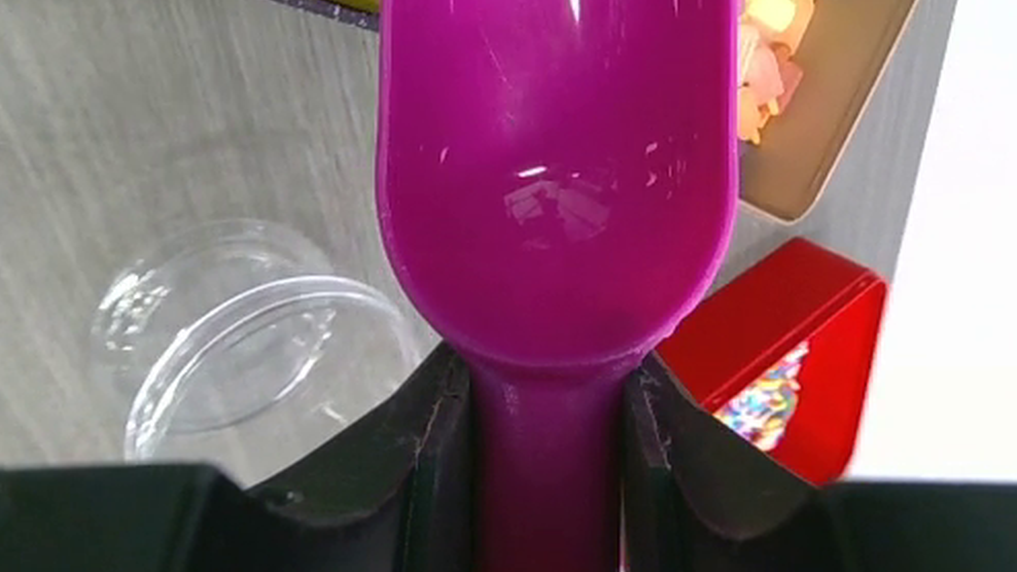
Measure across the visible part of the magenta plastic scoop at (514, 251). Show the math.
Physical size ≈ 4.7 cm
Endpoints: (388, 251), (721, 251)
Size in the image = 721 - 388 = 333 px
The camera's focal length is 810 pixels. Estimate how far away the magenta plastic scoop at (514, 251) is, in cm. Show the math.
Distance from the camera = focal length * physical size / size in the image = 810 * 4.7 / 333 = 11.4 cm
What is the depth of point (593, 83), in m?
0.113
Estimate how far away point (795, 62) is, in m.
0.394
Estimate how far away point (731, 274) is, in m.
0.467
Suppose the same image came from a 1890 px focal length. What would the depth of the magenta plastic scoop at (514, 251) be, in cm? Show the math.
Distance from the camera = focal length * physical size / size in the image = 1890 * 4.7 / 333 = 26.7 cm
